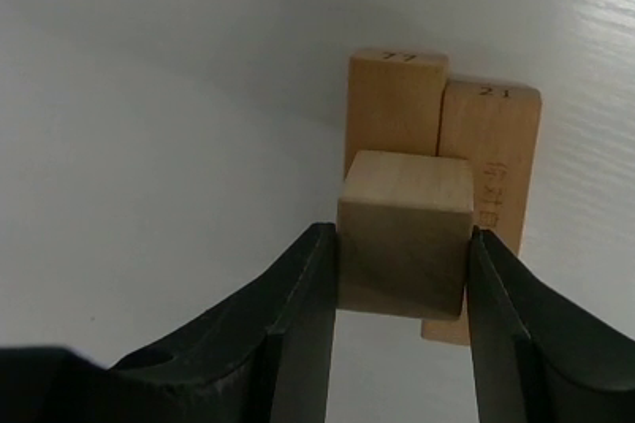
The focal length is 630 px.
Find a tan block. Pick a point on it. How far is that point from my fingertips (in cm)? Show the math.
Where the fingertips would meet: pixel (398, 241), depth ≈ 14.9 cm
Tan block: pixel (404, 222), depth ≈ 13.6 cm
Forward = object depth - fingertip depth = 13.6 - 14.9 = -1.3 cm
Right of the fingertips ≈ 0.1 cm
Down from the fingertips ≈ -0.6 cm
Distance = √(forward² + right² + down²) = √((-1.3)² + 0.1² + (-0.6)²) = 1.4 cm
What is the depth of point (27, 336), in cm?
22.2
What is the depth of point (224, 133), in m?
0.183
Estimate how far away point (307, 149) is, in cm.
18.1
